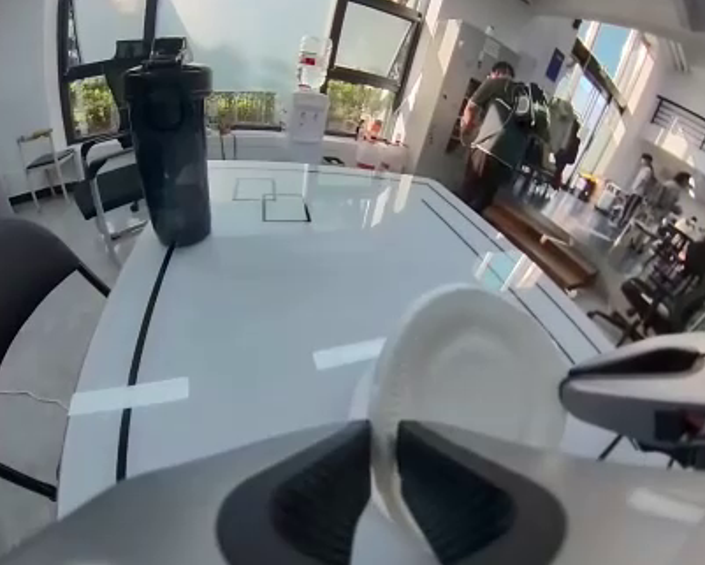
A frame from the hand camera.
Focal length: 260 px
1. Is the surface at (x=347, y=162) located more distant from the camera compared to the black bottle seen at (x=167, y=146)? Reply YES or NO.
YES.
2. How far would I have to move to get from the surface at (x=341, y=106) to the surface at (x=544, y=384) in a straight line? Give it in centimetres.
324.6 centimetres.
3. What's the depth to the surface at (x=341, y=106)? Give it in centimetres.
265.5 centimetres.
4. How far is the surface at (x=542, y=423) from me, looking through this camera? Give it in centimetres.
11.9 centimetres.
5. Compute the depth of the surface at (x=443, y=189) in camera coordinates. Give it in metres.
0.628 metres.
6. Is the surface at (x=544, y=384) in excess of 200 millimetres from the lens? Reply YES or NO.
NO.
